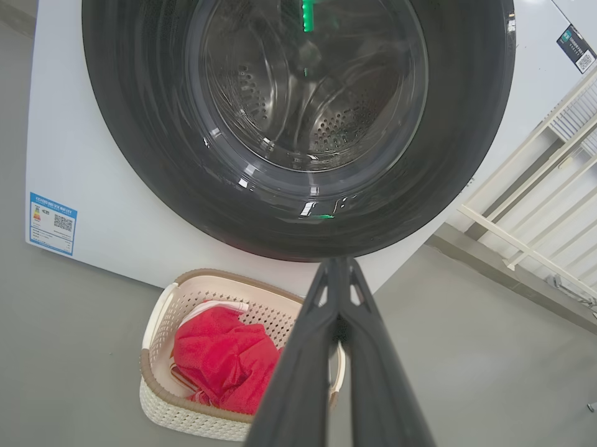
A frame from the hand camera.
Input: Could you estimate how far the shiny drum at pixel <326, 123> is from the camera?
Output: 44 cm
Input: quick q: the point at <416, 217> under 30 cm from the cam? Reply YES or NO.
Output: NO
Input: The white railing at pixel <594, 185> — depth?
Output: 134 cm
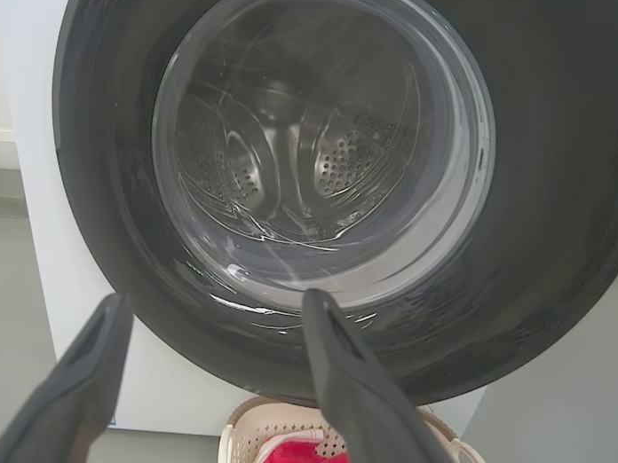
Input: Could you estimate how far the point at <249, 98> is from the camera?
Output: 45 cm
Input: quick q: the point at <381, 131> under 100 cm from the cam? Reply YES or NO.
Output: YES
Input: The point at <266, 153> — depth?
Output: 48 cm
